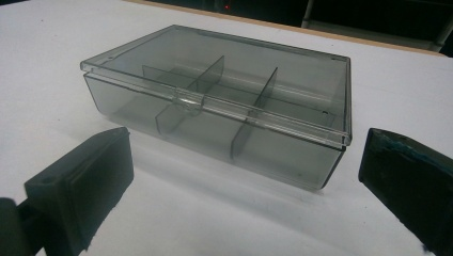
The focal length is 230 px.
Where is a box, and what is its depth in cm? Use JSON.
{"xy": [209, 76], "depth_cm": 23.4}
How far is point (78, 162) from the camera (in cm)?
6.1
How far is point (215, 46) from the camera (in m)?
0.25
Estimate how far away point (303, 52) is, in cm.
21.6
